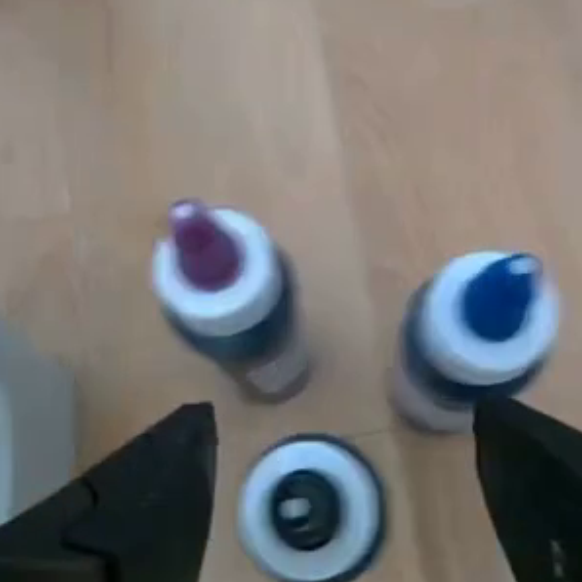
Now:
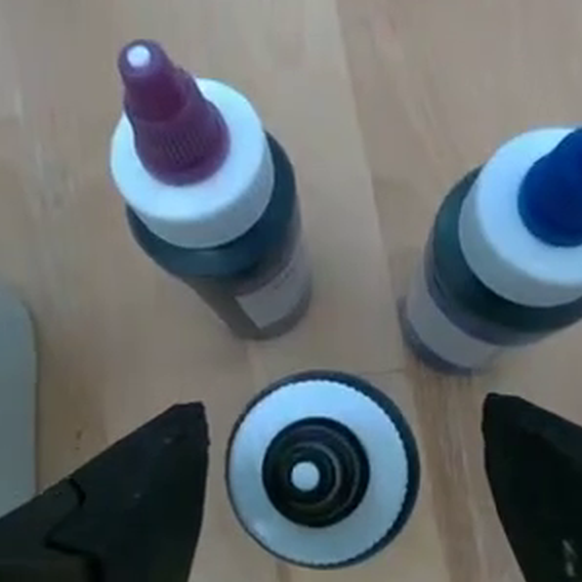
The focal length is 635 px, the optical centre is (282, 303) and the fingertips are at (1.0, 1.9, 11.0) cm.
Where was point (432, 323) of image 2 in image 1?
[407, 393]
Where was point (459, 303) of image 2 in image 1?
[422, 380]
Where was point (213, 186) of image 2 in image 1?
[233, 293]
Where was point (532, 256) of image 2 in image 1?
[468, 348]
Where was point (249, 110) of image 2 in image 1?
[261, 235]
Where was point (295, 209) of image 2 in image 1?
[297, 304]
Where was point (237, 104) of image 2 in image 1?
[252, 233]
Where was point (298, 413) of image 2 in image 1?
[293, 466]
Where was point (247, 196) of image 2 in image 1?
[258, 298]
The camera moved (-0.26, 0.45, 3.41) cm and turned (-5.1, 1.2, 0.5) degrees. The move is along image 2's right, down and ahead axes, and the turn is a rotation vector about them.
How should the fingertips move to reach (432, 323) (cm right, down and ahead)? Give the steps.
Match in image 1: (407, 393)
Lens distortion: small
With the camera's turn undone = (407, 393) rotated by (5.1, -1.2, -0.5) degrees = (393, 335)
Disparity in x = 393 - 432 = -39 px
Pixels from centre = 393 - 282 = 111 px
Depth = (focal length * move right - pixels from centre * move ahead) / disparity = (635 * (-0.26) - 111 * 3.41) / (-39) = (-165.1 - 378.51) / (-39) = -543.61 / (-39) = 13.9 cm
Right of the camera = (x - centre x) * depth / focal length = (432 - 282) * 13.9 / 635 = 3.3 cm
Down from the camera = (y - centre y) * depth / focal length = (323 - 303) * 13.9 / 635 = 0.4 cm
From the fingertips = (right, down, depth) - fingertips = (3.3, 0.4, 13.9) - (1.0, 1.9, 11.0) = (2.3, -1.5, 2.9) cm
Is that point where the fingertips would close? no
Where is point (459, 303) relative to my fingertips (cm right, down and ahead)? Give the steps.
Match in image 1: (422, 380)
Lens distortion: small
With the camera's turn undone = (422, 380) rotated by (5.1, -1.2, -0.5) degrees = (408, 322)
Disparity in x = 408 - 459 = -51 px
Pixels from centre = 408 - 282 = 126 px
Depth = (focal length * move right - pixels from centre * move ahead) / disparity = (635 * (-0.26) - 126 * 3.41) / (-51) = (-165.1 - 429.66) / (-51) = -594.76 / (-51) = 11.7 cm
Right of the camera = (x - centre x) * depth / focal length = (459 - 282) * 11.7 / 635 = 3.3 cm
Down from the camera = (y - centre y) * depth / focal length = (303 - 303) * 11.7 / 635 = 0.0 cm
From the fingertips = (right, down, depth) - fingertips = (3.3, 0.0, 11.7) - (1.0, 1.9, 11.0) = (2.3, -1.9, 0.7) cm
Is that point where the fingertips would close? maybe
